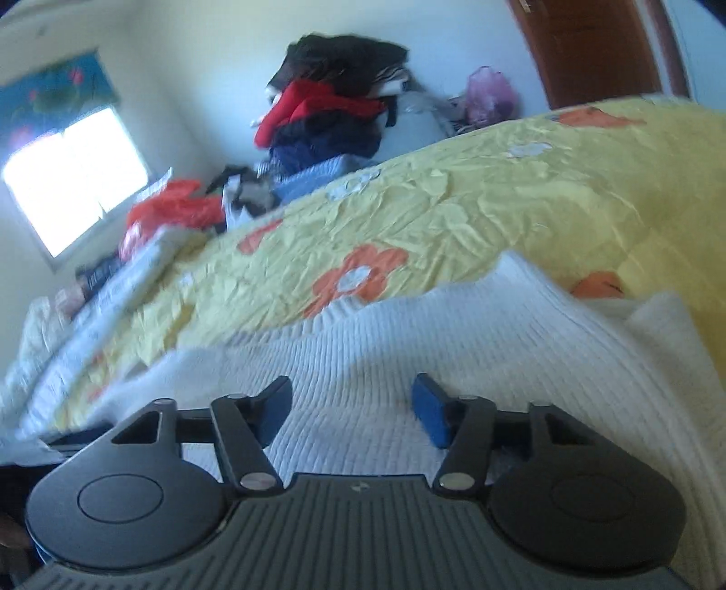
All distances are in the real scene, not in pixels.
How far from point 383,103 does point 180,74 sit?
190.7 cm

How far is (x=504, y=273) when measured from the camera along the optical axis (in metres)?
0.174

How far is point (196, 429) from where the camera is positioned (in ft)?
0.267

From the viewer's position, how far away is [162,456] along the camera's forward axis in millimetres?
58

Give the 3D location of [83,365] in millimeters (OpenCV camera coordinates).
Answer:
(-501, 106, 458)

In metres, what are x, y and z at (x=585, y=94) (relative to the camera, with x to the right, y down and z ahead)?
(1.368, -1.288, 1.419)

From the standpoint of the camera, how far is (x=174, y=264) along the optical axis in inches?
26.36

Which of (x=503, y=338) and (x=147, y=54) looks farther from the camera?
(x=147, y=54)

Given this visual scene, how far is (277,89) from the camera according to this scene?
1.580 meters

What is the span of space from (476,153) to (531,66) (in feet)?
6.104

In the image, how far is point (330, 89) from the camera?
144.0 cm

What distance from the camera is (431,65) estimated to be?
65.45 inches

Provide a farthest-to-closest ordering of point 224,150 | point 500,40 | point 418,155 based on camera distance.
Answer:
point 224,150, point 500,40, point 418,155

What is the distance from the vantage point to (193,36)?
1.793 m

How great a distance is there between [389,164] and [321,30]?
1.949 m

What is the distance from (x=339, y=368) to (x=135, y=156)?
109.13 inches

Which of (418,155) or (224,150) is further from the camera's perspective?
(224,150)

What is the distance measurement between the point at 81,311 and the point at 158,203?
1.378ft

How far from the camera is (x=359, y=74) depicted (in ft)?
4.879

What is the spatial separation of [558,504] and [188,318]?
1.516 feet

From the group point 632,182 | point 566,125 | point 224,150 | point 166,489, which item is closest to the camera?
point 166,489

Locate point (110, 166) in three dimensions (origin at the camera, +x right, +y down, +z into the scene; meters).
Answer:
(-1.818, -1.022, 1.832)

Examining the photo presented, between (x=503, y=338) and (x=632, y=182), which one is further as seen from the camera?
(x=632, y=182)
